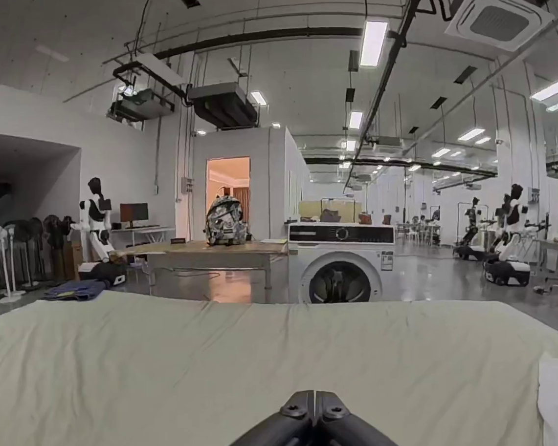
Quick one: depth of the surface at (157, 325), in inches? 30.1 inches.
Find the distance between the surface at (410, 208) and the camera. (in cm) 712.6 centimeters.
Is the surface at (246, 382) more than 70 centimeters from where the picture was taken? No.
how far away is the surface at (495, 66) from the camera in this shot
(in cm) 490.4 centimeters.
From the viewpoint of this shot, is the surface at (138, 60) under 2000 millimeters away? No.
